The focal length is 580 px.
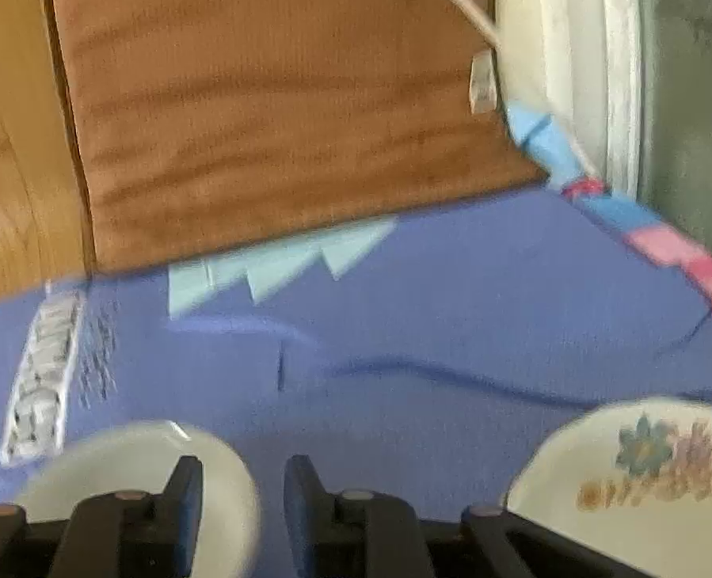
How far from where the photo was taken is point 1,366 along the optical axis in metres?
0.308

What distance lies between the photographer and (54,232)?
0.446m

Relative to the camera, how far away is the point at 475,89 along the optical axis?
510 millimetres

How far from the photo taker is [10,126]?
40.8 cm

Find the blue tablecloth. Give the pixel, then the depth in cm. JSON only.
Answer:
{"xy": [413, 328], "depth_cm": 29.0}

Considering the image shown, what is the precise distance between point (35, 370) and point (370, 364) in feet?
0.633

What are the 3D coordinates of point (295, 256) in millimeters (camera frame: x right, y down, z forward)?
(-39, -21, 380)

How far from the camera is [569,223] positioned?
370mm

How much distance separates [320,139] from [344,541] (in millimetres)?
421

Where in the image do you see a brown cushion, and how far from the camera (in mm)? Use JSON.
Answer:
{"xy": [279, 59], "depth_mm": 440}

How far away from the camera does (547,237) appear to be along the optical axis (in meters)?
0.358

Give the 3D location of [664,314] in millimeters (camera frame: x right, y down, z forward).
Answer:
(160, 10, 275)

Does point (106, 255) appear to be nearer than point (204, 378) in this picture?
No

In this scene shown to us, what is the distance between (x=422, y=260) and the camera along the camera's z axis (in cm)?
35.5

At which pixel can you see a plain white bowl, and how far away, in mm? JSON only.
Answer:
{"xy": [144, 471], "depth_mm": 160}

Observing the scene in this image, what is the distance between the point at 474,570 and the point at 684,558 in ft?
0.412

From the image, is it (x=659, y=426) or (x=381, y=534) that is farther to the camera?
(x=659, y=426)

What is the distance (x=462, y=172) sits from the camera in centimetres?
47.4

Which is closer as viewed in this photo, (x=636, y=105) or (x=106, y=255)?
(x=106, y=255)

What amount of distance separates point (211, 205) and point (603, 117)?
386 millimetres
